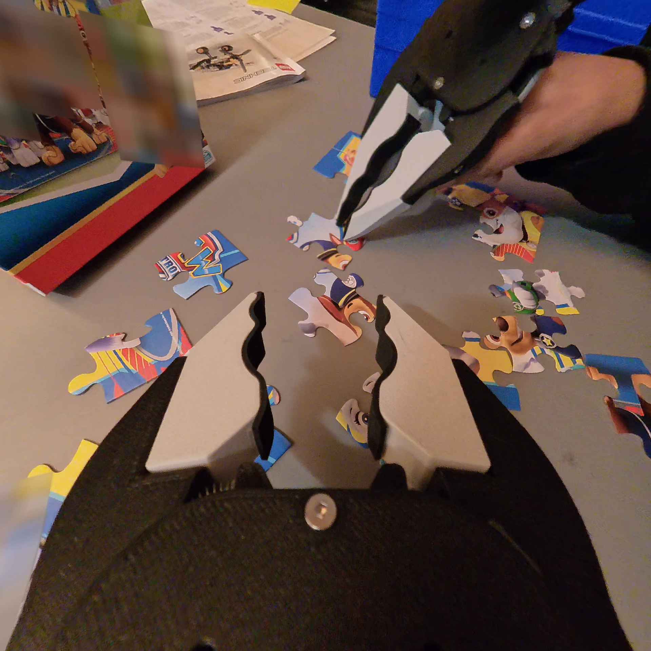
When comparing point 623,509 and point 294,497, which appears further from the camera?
point 623,509

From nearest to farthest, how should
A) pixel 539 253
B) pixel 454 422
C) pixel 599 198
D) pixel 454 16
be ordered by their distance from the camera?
pixel 454 422, pixel 454 16, pixel 599 198, pixel 539 253

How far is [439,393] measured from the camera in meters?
0.079

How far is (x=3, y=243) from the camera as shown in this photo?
0.159m

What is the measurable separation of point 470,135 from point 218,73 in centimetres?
35.8

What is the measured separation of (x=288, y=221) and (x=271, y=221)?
15 mm

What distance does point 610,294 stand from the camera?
24.0 cm

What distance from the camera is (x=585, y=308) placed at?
0.230 metres

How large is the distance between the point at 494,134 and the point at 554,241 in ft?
0.567

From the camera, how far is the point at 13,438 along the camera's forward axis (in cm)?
15.4

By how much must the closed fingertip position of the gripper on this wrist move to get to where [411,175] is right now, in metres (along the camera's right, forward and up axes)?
(0.057, 0.028, 0.085)

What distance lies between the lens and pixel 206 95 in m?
0.322

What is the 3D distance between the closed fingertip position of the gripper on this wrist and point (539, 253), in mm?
232

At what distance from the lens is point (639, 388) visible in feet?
0.657

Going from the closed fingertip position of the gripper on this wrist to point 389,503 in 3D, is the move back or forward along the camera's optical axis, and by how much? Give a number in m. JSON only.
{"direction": "back", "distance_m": 0.101}

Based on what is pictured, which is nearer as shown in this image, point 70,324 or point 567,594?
point 567,594

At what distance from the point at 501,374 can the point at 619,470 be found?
0.086 metres

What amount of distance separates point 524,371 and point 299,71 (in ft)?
1.438

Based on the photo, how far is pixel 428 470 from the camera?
0.208ft

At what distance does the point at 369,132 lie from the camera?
201 millimetres

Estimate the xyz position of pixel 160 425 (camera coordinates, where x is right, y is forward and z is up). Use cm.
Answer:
(-4.2, 7.0, -2.6)

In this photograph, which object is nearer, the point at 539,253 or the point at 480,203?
the point at 539,253

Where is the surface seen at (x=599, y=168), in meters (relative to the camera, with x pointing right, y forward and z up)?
(0.200, 0.200, 0.115)

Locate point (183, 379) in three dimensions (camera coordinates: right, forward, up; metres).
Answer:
(-0.043, 0.083, -0.016)

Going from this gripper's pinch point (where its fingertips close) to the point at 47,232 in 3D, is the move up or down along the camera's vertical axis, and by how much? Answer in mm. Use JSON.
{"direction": "up", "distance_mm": 45}

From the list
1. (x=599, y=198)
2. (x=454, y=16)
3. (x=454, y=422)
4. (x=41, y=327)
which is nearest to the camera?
(x=454, y=422)

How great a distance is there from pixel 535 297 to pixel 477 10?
0.194 m
